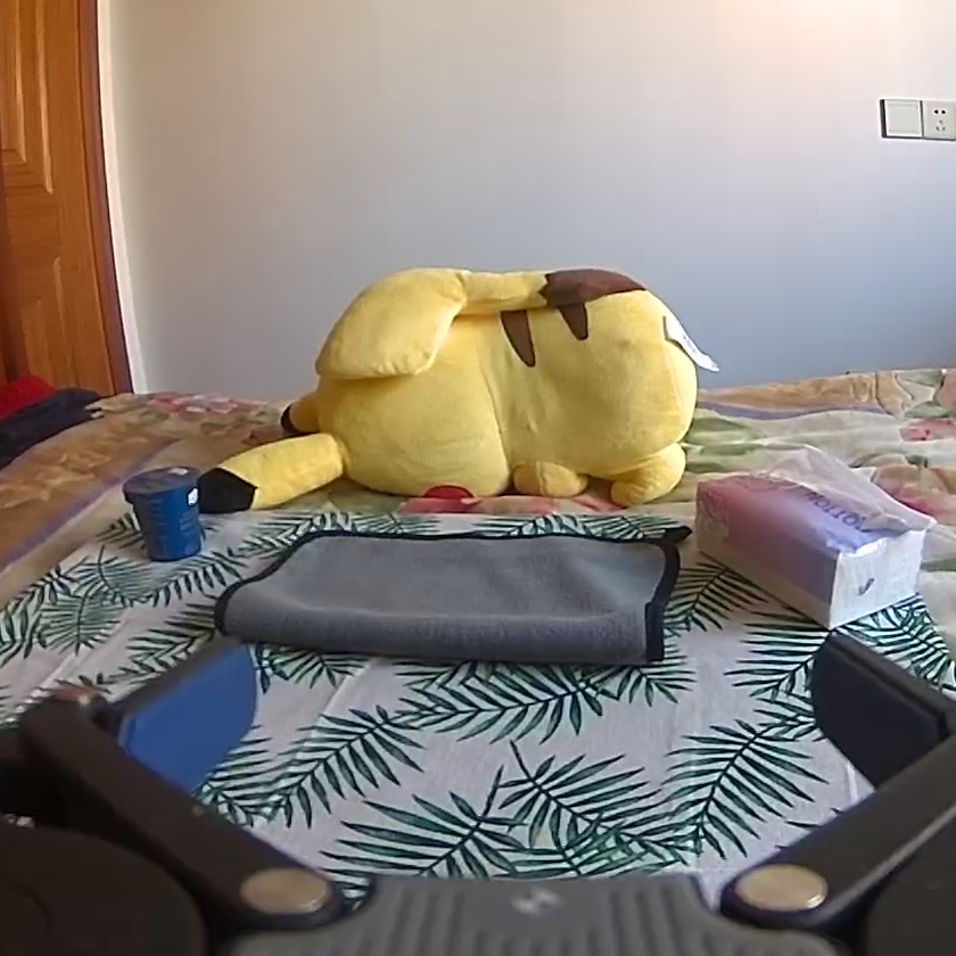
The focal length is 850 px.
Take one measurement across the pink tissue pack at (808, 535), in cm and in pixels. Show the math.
True size ≈ 10.0 cm
Endpoints: (772, 595), (850, 469)
Apparent size = √((850 − 772)² + (595 − 469)²) = 148 px
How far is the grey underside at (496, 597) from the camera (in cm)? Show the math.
True size ≈ 27.5 cm
Endpoints: (232, 592), (650, 600)
Apparent size = √((650 − 232)² + (600 − 592)²) = 418 px
Distance from the camera = focal length × true size / apparent size = 850 × 27.5 / 418 = 55.9 cm
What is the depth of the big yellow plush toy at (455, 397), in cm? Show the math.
True size ≈ 21.4 cm
Endpoints: (454, 269), (457, 486)
Apparent size = √((457 − 454)² + (486 − 269)²) = 217 px
Distance from the camera = focal length × true size / apparent size = 850 × 21.4 / 217 = 83.8 cm
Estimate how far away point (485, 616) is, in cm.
50.9
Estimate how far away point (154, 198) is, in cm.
188.5
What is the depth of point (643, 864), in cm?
32.2
